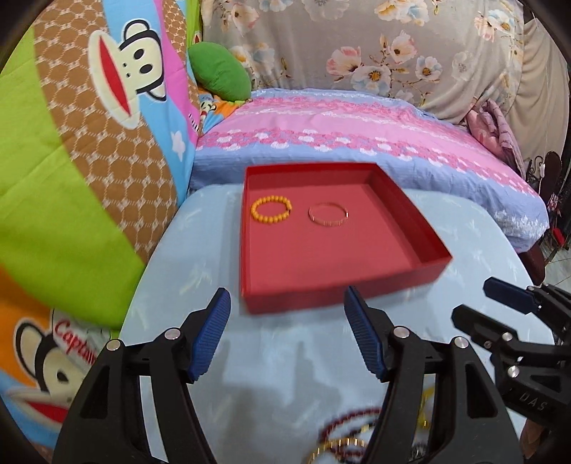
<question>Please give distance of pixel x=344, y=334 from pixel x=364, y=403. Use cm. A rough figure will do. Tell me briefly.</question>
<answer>I get 8 centimetres.</answer>
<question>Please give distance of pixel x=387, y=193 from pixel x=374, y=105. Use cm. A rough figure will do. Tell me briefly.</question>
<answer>I get 77 centimetres.</answer>
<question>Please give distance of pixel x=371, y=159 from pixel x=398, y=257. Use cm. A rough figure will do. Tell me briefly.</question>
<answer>I get 24 centimetres.</answer>
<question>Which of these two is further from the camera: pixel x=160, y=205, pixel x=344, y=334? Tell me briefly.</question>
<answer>That would be pixel x=160, y=205.</answer>
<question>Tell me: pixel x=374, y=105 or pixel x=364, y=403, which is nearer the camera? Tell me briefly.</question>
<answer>Pixel x=364, y=403 is nearer the lens.</answer>
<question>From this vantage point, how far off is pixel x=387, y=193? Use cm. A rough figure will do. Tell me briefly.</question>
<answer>Roughly 34 centimetres from the viewpoint.</answer>
